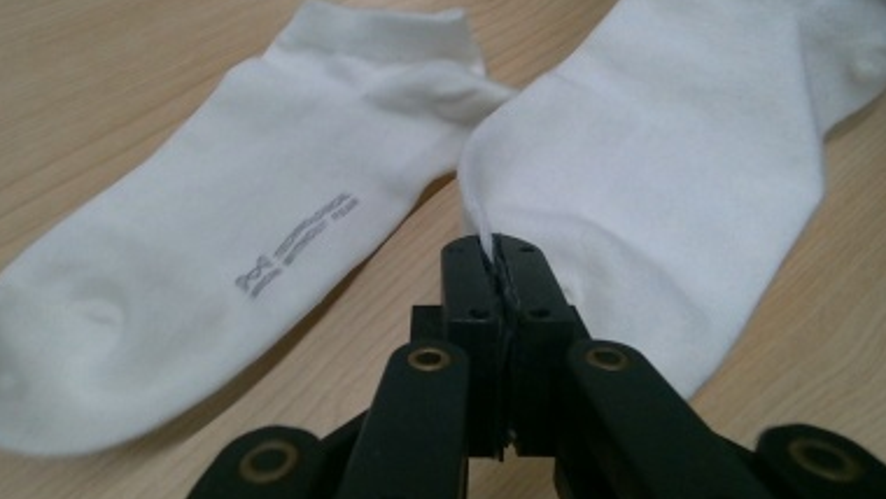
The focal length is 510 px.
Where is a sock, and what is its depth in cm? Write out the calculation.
Location: (642, 166)
Edge pixels: (581, 47), (816, 202)
Size in pixels = sqrt((816 - 581)**2 + (202 - 47)**2) = 282 px
Actual size ~ 7.2 cm
Depth = focal length * actual size / size in pixels = 510 * 7.2 / 282 = 13.0 cm
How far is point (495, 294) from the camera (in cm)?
8.5
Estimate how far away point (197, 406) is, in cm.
13.6
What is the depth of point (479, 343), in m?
0.077
